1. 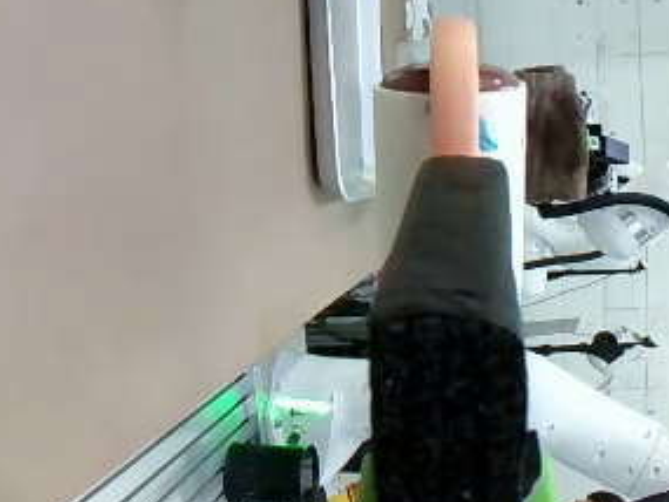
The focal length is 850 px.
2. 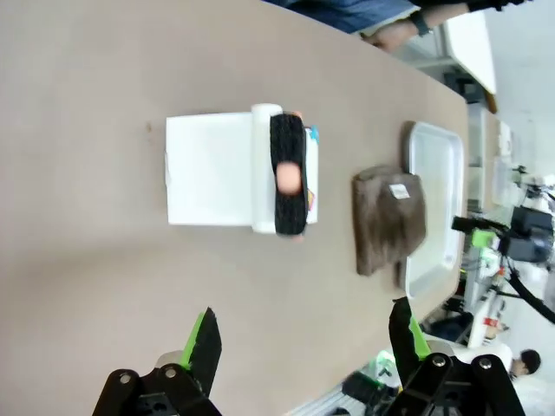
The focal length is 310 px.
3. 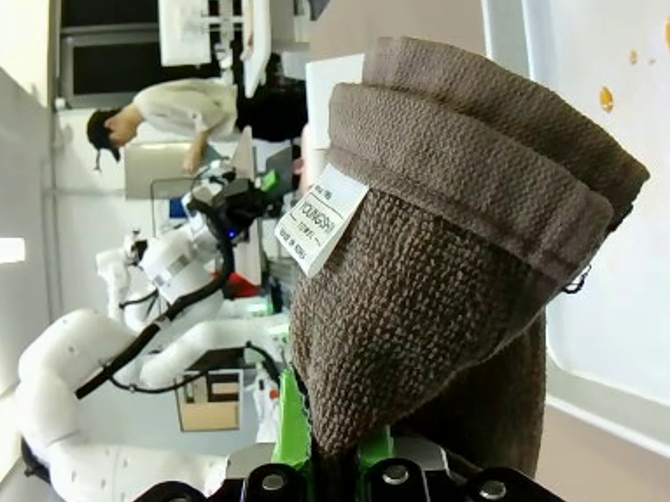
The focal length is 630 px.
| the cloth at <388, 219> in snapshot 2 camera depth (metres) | 0.49 |
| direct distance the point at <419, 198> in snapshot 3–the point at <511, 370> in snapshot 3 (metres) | 0.05 |
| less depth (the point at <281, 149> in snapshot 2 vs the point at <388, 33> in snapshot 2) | point at <281, 149> in snapshot 2 |
